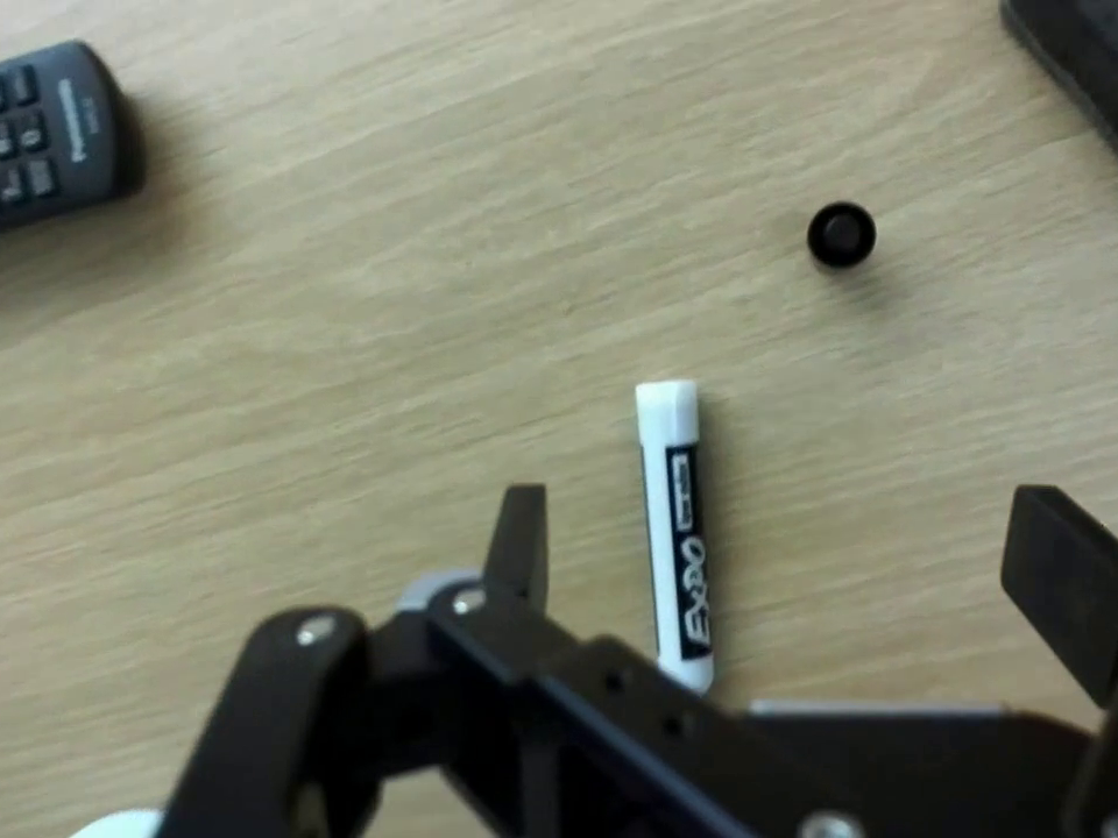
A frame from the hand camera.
To move the black cap @ 842,228 closer to the middle of the picture, which way would it have to go, right or left? left
If the robot pushed the black cap @ 842,228 sideways toward the remote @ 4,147, would it push to the left or right, as seen by the camera? left
Suppose the remote gets nudged to the left in the picture; would it end up more centred? no
